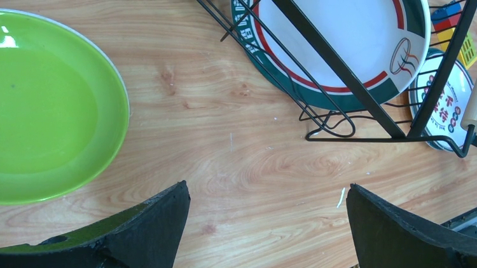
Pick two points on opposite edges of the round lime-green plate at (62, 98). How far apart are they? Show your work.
Physical span ≈ 14.3 cm
Edge pixels: (62, 25), (62, 194)
Span in pixels = 194 - 25 = 169 px
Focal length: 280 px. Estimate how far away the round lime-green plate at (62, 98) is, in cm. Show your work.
Distance from the camera = focal length × physical span / span in pixels = 280 × 14.3 / 169 = 23.7 cm
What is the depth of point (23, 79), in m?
0.226
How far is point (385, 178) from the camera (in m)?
0.474
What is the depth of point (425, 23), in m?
0.219
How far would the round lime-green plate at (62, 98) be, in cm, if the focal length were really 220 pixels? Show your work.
Distance from the camera = focal length × physical span / span in pixels = 220 × 14.3 / 169 = 18.6 cm
